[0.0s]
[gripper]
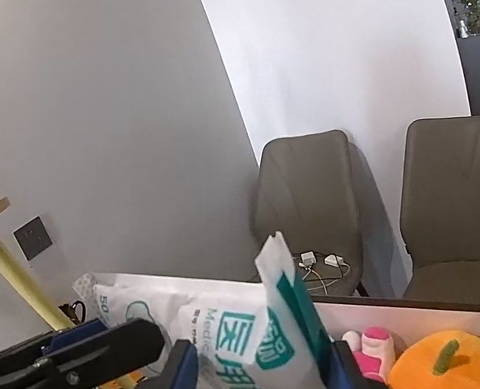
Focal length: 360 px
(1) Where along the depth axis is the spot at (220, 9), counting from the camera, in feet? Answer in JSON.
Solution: {"value_ft": 4.3}
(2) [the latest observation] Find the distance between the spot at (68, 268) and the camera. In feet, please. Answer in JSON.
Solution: {"value_ft": 2.8}
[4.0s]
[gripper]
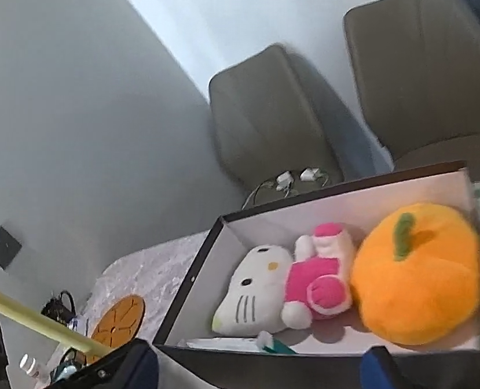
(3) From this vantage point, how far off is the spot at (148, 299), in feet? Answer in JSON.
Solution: {"value_ft": 2.2}
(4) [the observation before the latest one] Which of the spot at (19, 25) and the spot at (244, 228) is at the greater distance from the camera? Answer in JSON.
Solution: {"value": "spot at (244, 228)"}
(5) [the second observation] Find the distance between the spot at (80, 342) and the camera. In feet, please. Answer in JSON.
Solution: {"value_ft": 1.7}
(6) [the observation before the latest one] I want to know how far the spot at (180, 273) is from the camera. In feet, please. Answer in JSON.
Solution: {"value_ft": 3.8}
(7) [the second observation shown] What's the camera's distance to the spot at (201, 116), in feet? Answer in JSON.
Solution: {"value_ft": 4.6}
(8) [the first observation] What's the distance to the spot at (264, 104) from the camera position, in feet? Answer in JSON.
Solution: {"value_ft": 4.6}
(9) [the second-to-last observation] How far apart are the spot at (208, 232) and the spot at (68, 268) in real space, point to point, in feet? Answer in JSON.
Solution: {"value_ft": 1.8}
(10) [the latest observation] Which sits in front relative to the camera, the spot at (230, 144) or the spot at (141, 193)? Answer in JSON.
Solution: {"value": "spot at (141, 193)"}
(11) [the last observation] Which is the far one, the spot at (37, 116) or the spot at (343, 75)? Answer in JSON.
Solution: {"value": "spot at (343, 75)"}
